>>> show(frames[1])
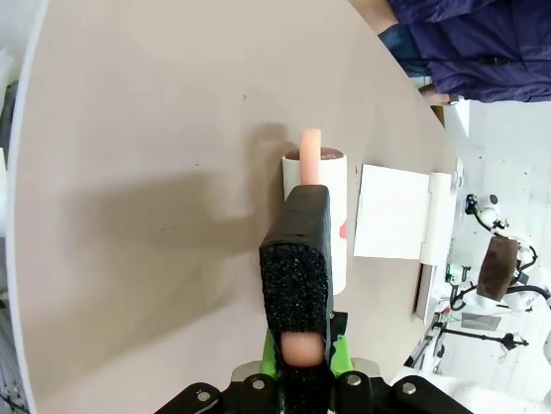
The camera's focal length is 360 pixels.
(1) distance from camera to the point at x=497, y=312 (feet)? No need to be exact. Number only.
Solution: 9
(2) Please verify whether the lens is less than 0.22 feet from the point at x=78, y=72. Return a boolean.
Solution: false
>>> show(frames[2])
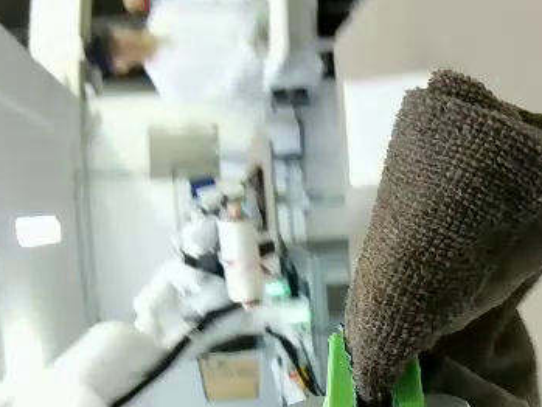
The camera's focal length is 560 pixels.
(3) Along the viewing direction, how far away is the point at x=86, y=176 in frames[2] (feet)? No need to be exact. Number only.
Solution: 17
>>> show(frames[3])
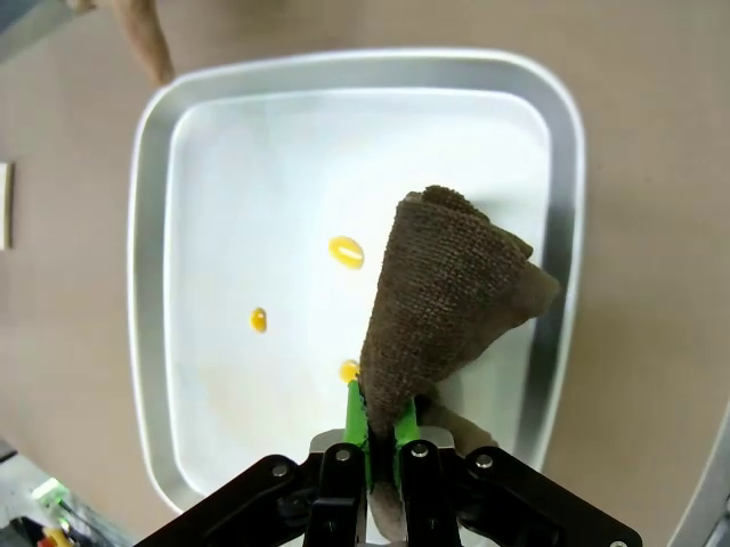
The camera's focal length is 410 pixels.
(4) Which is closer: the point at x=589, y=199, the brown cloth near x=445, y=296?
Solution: brown cloth near x=445, y=296
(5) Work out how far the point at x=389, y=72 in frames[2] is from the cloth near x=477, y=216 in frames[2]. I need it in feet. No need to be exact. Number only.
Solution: 2
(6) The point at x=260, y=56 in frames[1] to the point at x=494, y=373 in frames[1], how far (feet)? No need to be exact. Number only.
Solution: 14
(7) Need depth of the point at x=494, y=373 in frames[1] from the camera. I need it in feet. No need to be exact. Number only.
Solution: 10
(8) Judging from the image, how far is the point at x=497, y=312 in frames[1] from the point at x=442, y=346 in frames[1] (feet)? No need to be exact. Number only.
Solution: 2
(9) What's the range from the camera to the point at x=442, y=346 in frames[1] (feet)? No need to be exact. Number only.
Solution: 9
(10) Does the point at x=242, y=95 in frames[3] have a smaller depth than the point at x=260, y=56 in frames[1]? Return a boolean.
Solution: false
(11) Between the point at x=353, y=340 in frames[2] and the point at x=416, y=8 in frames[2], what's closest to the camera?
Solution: point at x=353, y=340 in frames[2]
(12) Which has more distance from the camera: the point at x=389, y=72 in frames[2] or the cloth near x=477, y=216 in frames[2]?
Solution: point at x=389, y=72 in frames[2]
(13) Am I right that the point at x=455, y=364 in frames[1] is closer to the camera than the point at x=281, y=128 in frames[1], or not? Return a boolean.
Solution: false
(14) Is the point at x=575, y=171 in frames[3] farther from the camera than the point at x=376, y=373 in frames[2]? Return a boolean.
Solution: true
